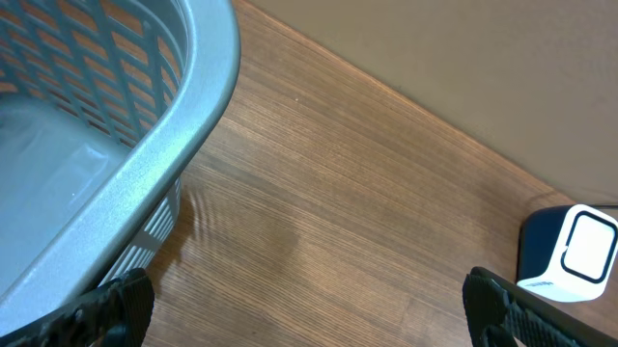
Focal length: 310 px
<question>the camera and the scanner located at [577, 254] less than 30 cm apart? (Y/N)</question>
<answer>N</answer>
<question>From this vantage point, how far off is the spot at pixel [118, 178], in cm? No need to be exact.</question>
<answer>Roughly 10 cm.</answer>
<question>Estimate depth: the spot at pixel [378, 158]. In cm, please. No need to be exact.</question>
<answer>That's 45 cm.</answer>
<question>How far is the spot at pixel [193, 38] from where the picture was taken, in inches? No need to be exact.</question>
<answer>Depth: 5 in.</answer>
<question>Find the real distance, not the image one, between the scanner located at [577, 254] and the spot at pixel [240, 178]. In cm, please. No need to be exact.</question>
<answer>Roughly 44 cm.</answer>
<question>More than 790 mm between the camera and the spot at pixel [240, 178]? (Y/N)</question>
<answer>N</answer>
